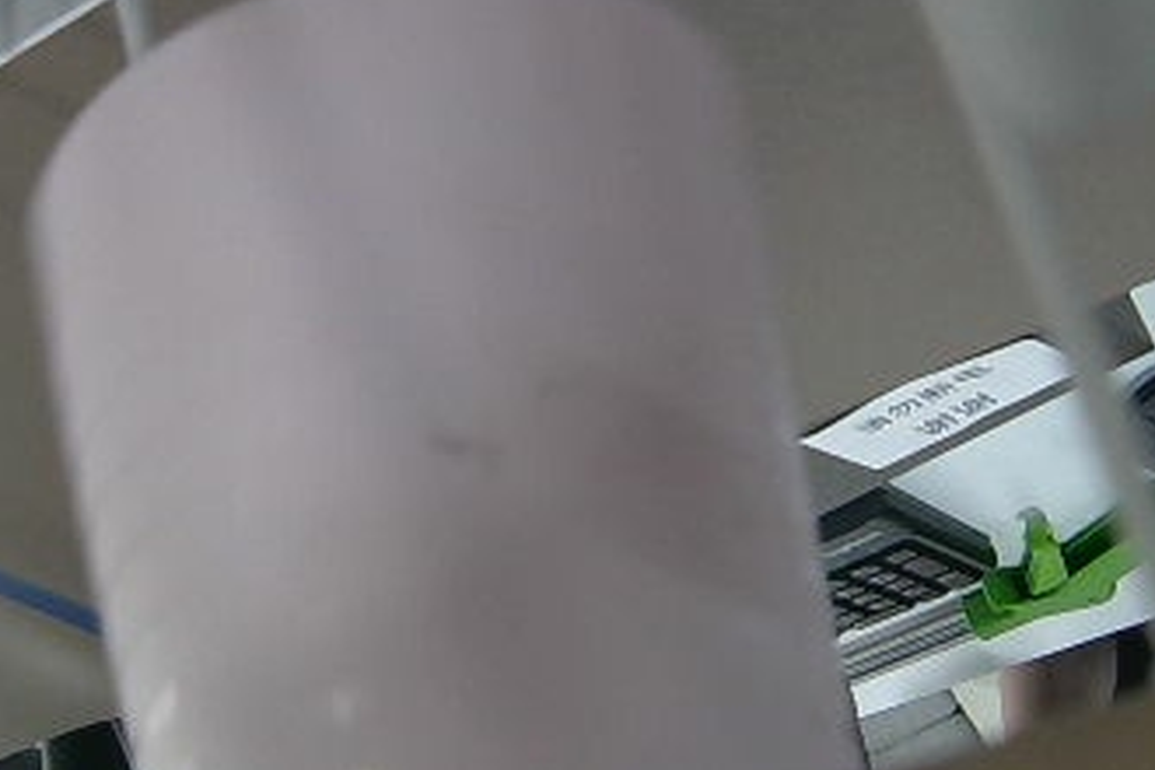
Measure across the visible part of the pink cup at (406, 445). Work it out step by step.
Real size ~ 5.9 cm
Edge pixels: (82, 518), (779, 363)
Size in the image = sqrt((779 - 82)**2 + (518 - 363)**2) = 714 px
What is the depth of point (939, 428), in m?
0.54
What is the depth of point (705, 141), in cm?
13.7
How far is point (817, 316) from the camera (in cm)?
38.1
